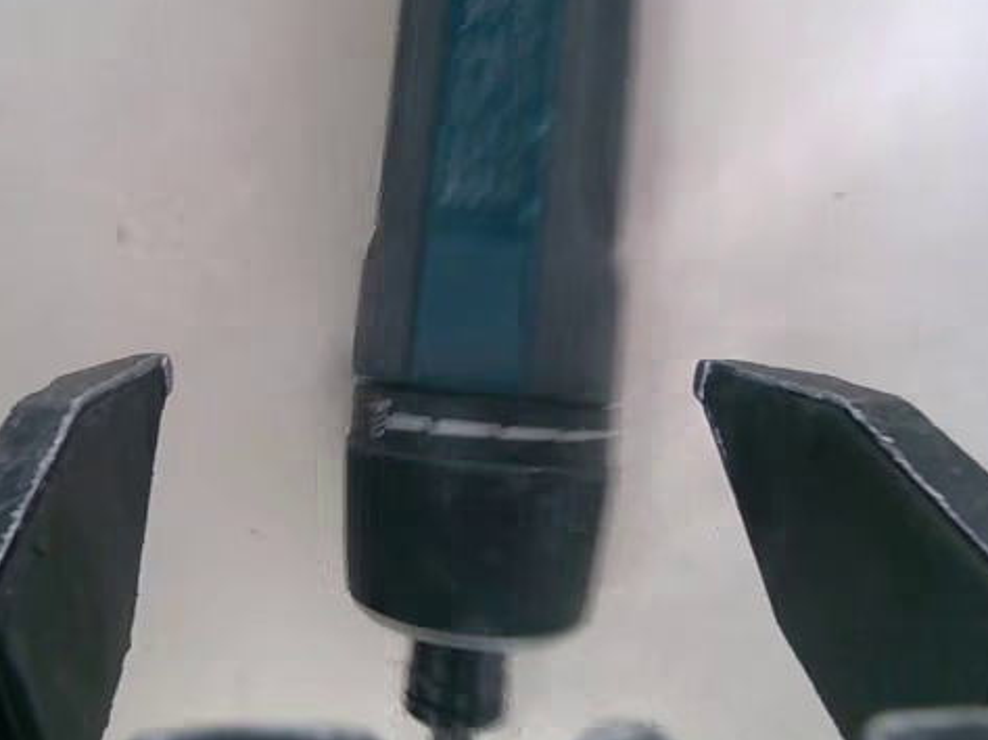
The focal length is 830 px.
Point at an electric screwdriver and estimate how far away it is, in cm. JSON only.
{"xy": [479, 433], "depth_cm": 10.5}
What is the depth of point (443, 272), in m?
0.11
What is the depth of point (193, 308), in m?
0.15
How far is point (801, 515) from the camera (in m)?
0.08
